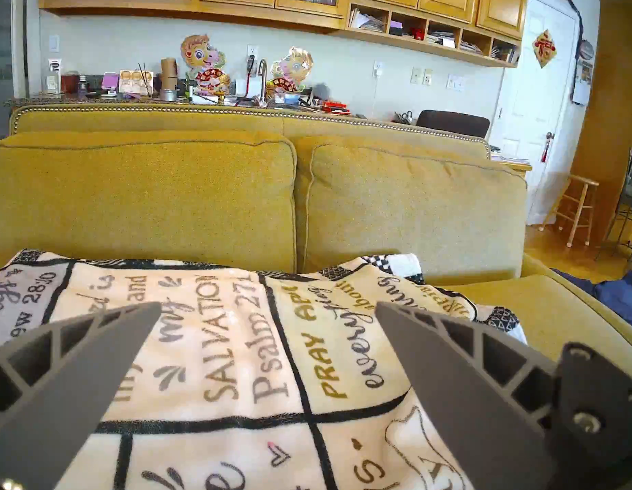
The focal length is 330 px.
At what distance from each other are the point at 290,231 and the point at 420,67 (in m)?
2.221

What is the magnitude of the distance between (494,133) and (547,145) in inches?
27.30

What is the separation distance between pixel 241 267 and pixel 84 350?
0.573 meters

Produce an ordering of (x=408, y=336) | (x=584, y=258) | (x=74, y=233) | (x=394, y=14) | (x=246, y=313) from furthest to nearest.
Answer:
(x=584, y=258)
(x=394, y=14)
(x=74, y=233)
(x=246, y=313)
(x=408, y=336)

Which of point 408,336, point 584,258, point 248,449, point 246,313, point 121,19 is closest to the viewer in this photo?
point 408,336

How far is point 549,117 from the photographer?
2853mm

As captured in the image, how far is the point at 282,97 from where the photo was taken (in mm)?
2055

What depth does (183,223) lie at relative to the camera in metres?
0.584

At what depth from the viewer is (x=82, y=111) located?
0.676m

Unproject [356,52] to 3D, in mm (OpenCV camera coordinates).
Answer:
(303, -1312, 2159)

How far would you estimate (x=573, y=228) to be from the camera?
9.529 feet

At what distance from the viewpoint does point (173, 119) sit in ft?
2.421

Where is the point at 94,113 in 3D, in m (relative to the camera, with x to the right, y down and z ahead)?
(-0.526, -0.313, 0.683)

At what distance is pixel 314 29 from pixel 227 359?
213.6 centimetres

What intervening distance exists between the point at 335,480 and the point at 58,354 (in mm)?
273

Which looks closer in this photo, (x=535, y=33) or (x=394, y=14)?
(x=394, y=14)

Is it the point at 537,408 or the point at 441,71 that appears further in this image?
the point at 441,71

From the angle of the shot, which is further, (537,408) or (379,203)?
(379,203)

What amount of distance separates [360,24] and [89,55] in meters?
1.662

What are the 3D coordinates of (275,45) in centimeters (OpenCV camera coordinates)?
(-23.6, -128.5, 198.8)

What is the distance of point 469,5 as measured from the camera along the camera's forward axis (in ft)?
6.341

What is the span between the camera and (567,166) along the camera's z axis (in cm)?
315.4

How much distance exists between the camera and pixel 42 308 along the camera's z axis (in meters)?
0.347
